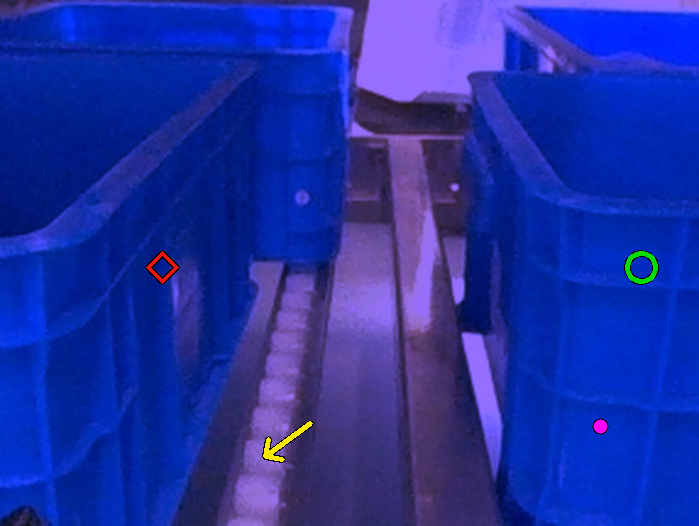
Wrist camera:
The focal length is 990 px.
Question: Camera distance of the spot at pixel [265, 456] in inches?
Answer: 20.2

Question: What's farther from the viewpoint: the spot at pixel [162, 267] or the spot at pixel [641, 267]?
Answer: spot at pixel [162, 267]

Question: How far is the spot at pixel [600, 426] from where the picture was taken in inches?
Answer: 14.6

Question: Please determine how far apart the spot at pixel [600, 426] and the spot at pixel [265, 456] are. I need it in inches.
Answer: 8.0

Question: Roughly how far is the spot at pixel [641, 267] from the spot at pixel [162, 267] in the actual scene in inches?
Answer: 7.5

